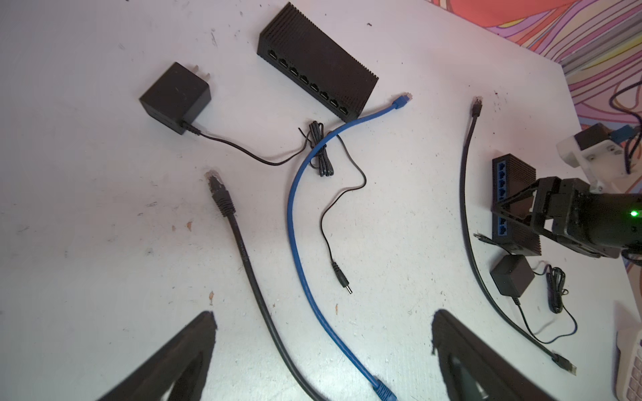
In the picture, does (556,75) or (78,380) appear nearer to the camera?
(78,380)

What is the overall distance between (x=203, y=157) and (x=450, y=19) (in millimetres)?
519

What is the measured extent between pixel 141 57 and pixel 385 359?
1.265 feet

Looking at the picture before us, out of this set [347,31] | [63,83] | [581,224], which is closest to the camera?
[63,83]

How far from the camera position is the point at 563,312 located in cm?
36.6

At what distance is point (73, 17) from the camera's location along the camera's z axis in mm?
209

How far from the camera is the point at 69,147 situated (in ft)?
0.614

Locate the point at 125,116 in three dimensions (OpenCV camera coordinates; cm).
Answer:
(-18.3, -6.9, 20.6)

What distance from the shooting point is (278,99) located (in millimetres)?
266

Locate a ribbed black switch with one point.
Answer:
(519,171)

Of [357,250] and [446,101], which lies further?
[446,101]

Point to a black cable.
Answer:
[461, 194]

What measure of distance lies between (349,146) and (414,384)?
10.51 inches

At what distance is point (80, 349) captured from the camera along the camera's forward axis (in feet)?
0.539

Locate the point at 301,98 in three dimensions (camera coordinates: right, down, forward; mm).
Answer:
(-27, -114, 278)

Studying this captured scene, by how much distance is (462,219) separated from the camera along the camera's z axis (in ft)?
1.079

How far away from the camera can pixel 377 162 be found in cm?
29.8

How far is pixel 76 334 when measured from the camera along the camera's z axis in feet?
0.542

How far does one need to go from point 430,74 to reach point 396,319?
0.361 m
